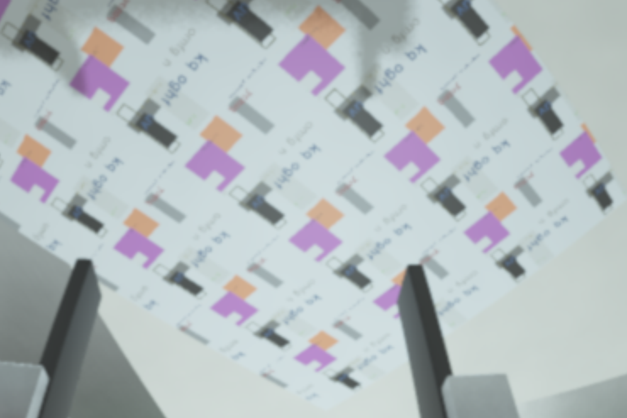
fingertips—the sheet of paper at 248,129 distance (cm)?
7.2 cm
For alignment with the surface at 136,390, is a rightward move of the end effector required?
No
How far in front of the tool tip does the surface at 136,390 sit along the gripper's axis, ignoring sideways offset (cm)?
6.1 cm
